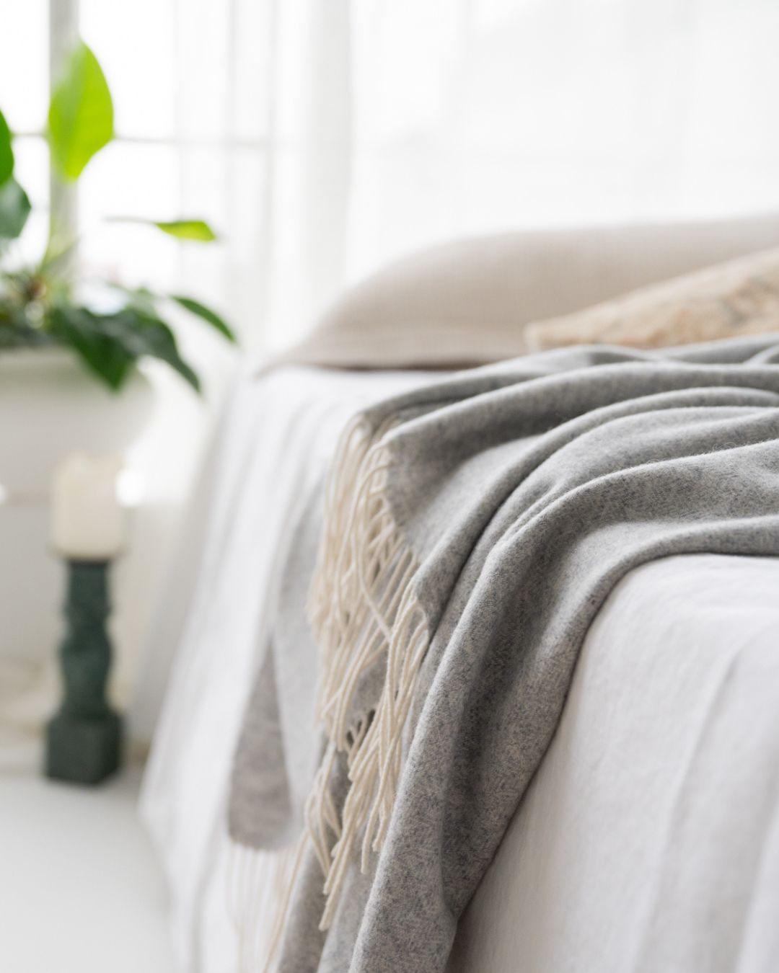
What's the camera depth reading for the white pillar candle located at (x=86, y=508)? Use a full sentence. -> Relative to the camera, the white pillar candle located at (x=86, y=508) sits at a depth of 6 ft.
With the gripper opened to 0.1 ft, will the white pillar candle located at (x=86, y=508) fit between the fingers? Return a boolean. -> False
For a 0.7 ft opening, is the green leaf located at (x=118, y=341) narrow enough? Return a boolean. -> True
